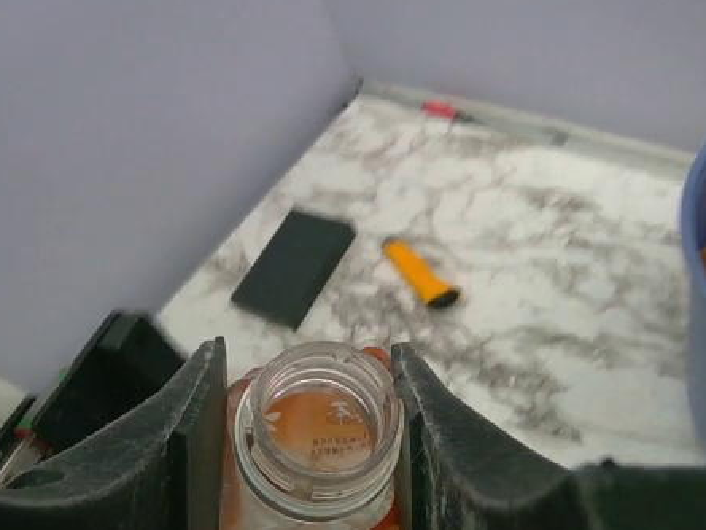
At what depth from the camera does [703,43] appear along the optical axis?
615 millimetres

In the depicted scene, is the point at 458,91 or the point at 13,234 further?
the point at 458,91

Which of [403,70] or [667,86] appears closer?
[667,86]

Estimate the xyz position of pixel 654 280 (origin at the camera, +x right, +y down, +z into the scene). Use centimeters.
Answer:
(31.0, 1.7, 64.4)

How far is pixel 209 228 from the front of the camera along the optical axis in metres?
0.924

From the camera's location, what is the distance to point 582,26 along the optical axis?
0.689 m

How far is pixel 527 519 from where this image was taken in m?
0.044

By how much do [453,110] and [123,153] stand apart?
0.456 meters

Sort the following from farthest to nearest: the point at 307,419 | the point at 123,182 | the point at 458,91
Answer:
1. the point at 458,91
2. the point at 123,182
3. the point at 307,419

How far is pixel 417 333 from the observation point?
2.300 feet

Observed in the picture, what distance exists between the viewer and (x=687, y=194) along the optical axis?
372mm

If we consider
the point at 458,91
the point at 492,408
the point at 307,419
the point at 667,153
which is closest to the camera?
the point at 307,419

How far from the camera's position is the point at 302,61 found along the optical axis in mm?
949

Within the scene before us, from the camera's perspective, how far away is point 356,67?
101.6 centimetres

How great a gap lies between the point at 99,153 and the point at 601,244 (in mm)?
601

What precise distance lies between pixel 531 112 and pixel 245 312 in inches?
18.33

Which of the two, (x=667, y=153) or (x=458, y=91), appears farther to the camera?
(x=458, y=91)

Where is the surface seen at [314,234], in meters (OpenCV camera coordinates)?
(-0.051, -0.039, 0.809)

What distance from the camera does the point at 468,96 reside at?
2.950ft

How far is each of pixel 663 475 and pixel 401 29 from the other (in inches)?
35.87

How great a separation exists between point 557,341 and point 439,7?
1.474ft

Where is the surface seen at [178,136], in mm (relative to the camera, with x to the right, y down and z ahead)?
(-234, -173, 835)

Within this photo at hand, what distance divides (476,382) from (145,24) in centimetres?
56.7
